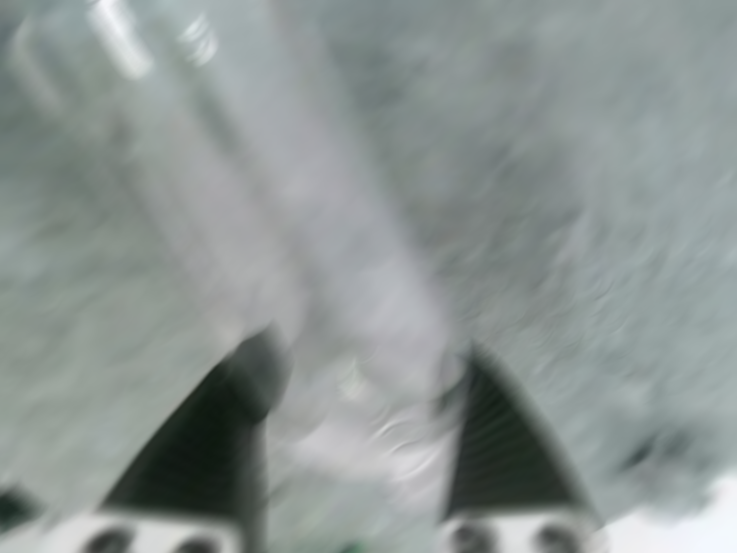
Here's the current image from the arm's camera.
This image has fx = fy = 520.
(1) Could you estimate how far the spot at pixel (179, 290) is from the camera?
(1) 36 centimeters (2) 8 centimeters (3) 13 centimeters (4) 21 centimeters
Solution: 4
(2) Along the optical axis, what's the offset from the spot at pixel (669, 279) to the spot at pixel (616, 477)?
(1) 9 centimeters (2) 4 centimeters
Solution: 1
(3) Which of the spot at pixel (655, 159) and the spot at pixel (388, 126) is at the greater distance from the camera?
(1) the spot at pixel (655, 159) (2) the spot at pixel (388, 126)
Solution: 1
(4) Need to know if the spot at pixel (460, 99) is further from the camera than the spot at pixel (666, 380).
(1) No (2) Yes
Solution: 1
